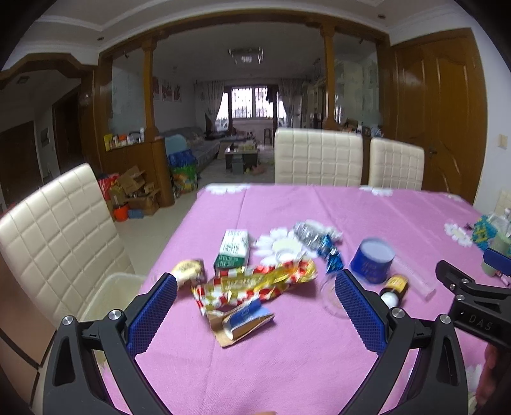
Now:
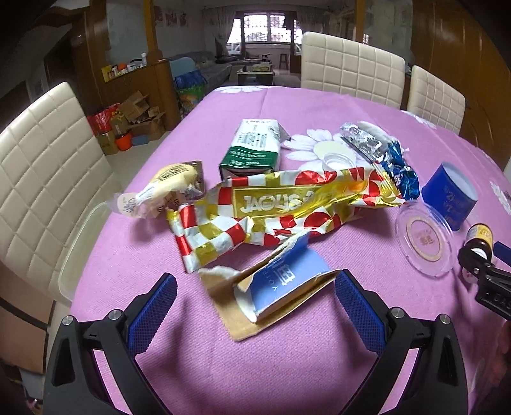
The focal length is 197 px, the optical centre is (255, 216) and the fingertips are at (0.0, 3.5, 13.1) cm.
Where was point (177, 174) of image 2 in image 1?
[190, 268]
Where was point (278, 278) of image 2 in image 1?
[244, 319]
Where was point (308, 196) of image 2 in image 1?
[260, 279]
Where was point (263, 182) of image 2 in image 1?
[235, 274]
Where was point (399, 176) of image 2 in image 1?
[328, 257]
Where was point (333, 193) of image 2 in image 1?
[275, 276]
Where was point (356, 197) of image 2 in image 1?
[287, 278]
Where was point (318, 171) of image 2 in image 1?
[265, 266]
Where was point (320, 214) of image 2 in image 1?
[266, 289]
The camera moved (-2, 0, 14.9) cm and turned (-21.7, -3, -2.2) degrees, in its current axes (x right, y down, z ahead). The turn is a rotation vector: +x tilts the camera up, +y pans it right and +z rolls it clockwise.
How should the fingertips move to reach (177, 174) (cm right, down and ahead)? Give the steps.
In image 1: (190, 268)
Lens distortion: small
Without the rotation = (190, 268) rotated by (21.7, 3, 2.2) degrees = (202, 190)
Parallax in x = 202 - 177 = 25 px
Pixels from centre = 202 - 255 = -53 px
Depth = (focal length * move right - pixels from centre * move ahead) / parallax = (197 * (-2) - (-53) * 14.9) / 25 = (-394 - (-789.7)) / 25 = 395.7 / 25 = 15.8 cm
Right of the camera ~ -6.8 cm
Down from the camera ~ -3.7 cm
Offset = (right, down, depth) - fingertips = (-6.8, -3.7, 15.8) - (0.0, 3.5, 13.1) = (-6.8, -7.2, 2.7) cm
Between the fingers? no
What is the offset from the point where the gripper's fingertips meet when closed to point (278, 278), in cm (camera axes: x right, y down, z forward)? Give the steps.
In image 1: (244, 319)
Lens distortion: too large to triangulate
Depth ~ 12.9 cm
Right of the camera ~ 1.6 cm
Down from the camera ~ 4.2 cm
Offset = (right, down, depth) - fingertips = (1.6, 4.2, 12.9) - (0.0, 3.5, 13.1) = (1.6, 0.7, -0.2) cm
Between the fingers? yes
